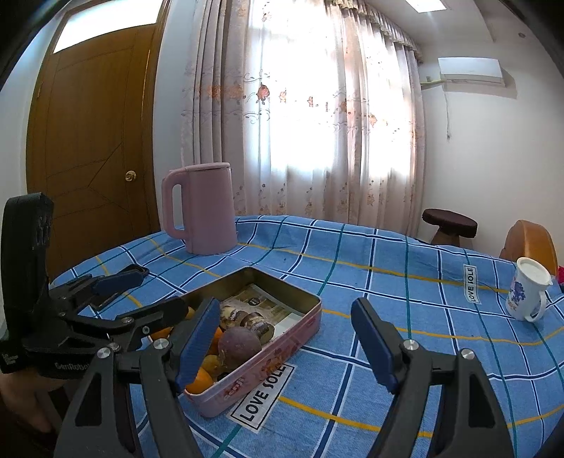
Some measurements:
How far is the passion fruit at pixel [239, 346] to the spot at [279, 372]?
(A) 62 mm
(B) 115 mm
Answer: A
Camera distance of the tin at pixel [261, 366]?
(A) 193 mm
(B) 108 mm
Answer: A
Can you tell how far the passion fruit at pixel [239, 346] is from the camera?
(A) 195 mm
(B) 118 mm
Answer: A
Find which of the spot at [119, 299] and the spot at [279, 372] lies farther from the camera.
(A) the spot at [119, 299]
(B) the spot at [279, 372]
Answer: A
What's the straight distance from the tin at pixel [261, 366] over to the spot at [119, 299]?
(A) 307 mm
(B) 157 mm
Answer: A
